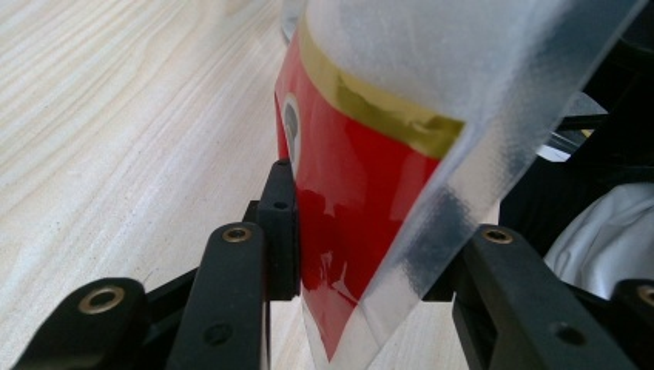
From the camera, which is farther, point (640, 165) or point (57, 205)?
point (640, 165)

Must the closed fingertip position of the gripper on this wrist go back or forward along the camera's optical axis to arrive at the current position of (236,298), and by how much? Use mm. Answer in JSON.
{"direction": "back", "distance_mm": 56}

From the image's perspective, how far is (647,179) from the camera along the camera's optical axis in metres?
0.34

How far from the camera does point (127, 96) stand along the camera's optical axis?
20.3 centimetres

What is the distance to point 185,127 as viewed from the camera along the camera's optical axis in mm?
203

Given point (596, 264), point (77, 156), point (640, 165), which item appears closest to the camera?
point (77, 156)

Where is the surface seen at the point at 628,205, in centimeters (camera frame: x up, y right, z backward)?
(-1.9, 28.4, -31.3)

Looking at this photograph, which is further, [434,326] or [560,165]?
[560,165]

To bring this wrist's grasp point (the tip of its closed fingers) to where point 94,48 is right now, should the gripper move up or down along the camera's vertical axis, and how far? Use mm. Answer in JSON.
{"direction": "up", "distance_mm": 89}

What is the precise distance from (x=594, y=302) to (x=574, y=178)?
0.39 metres

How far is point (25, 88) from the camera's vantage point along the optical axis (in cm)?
18.8

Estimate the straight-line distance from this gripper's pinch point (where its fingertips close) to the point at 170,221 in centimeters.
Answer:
11.4

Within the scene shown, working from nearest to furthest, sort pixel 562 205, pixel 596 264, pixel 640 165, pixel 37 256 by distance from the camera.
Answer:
1. pixel 37 256
2. pixel 596 264
3. pixel 562 205
4. pixel 640 165

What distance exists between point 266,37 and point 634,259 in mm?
325

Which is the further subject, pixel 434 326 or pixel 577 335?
pixel 434 326

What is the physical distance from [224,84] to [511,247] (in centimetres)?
20.6

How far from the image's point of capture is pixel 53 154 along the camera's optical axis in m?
0.17

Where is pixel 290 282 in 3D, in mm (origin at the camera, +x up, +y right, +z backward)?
(-25, -9, -86)

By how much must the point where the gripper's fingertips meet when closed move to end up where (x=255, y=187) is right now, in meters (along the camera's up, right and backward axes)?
(0.001, -0.052, -0.086)

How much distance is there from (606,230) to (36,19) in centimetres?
45.7

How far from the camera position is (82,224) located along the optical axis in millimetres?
164

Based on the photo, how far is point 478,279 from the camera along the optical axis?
0.219 ft

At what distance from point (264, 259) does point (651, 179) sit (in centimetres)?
44.4

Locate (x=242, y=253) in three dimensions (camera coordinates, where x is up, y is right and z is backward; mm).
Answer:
(-14, -17, -68)

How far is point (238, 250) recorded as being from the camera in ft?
0.23

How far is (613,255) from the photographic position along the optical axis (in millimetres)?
256

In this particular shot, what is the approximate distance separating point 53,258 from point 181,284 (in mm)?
130
